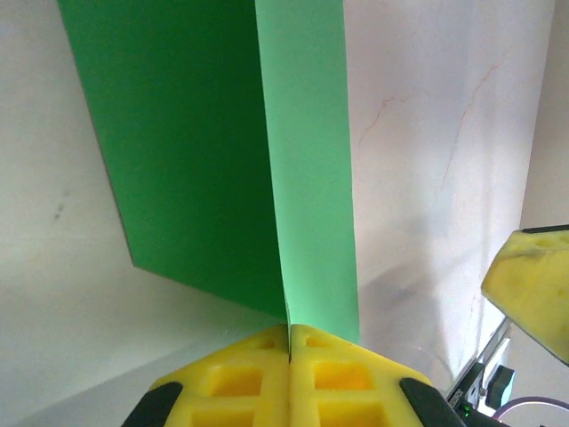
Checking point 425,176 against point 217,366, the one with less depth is point 217,366.
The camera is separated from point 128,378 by 3.8 inches.
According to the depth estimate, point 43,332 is 3.1 inches from the camera.
